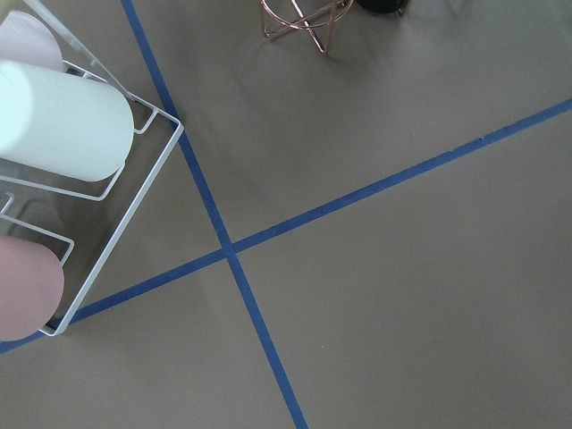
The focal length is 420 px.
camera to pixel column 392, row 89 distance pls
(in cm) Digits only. 40.8
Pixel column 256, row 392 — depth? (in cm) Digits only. 37.5
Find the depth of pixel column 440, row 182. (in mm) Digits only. 398
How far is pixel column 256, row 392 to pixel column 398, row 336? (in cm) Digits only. 13.8
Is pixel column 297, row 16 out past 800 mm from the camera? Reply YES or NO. NO.
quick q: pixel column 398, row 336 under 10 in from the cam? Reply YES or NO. NO.
